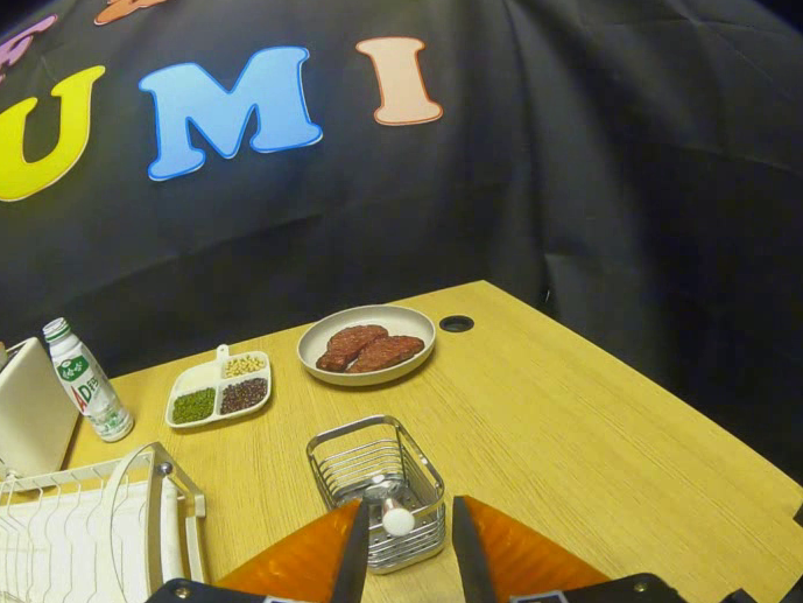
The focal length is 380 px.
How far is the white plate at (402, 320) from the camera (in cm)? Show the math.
True size ≈ 19.2 cm
Edges: (297, 349), (433, 341)
Size in pixels = √((433 - 297)² + (349 - 341)²) = 136 px
Distance from the camera = focal length · true size / size in pixels = 380 · 19.2 / 136 = 53.6 cm
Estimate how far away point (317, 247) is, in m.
0.74
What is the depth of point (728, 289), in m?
0.53
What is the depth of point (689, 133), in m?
0.45
